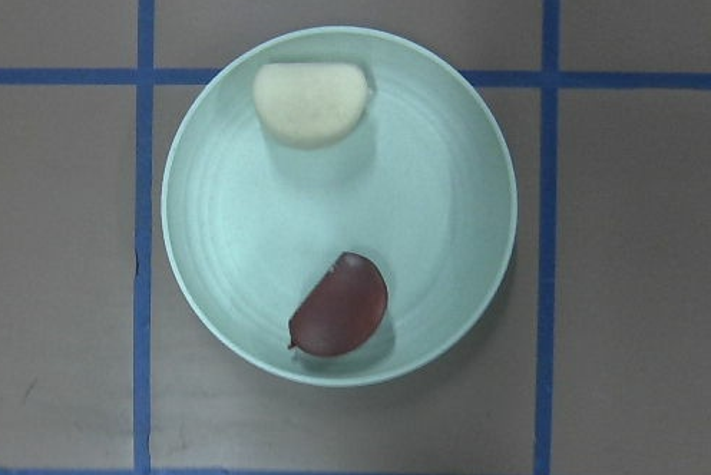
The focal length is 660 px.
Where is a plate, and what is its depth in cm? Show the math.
Location: (413, 194)
Edge pixels: (212, 79), (465, 332)
Apparent size = √((465 − 212)² + (332 − 79)²) = 358 px
Physical size ≈ 20.0 cm
Distance = focal length × physical size ÷ apparent size = 660 × 20.0 ÷ 358 = 36.9 cm
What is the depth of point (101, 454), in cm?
40.7
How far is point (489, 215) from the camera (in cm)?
38.1
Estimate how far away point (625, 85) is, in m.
0.390
